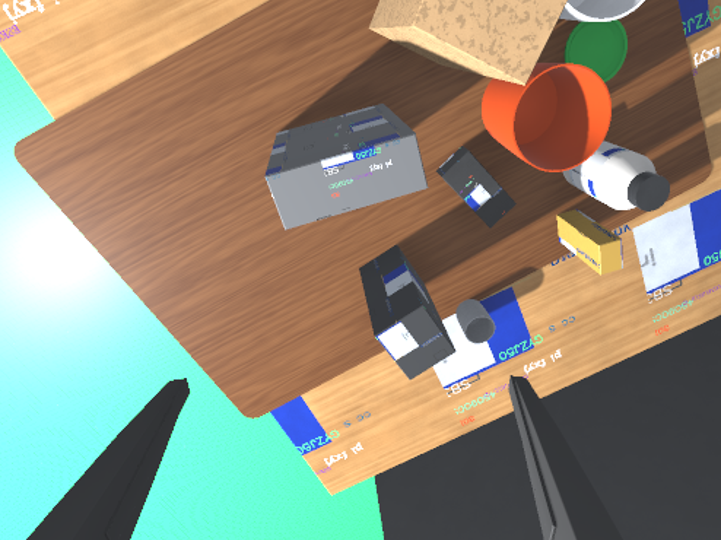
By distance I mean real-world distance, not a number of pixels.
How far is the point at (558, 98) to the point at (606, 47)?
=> 61 millimeters
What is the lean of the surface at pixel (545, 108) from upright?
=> 90 deg
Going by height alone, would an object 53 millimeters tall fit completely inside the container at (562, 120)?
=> yes
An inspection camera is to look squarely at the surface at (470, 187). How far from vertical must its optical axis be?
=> 0 deg
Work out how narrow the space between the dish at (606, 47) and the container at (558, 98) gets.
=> 12 millimeters
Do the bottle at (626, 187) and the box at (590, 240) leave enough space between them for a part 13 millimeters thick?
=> yes
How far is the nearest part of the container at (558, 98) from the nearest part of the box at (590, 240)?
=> 80 millimeters
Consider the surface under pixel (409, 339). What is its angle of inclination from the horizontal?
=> 0 deg
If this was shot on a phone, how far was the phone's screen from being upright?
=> 64 deg
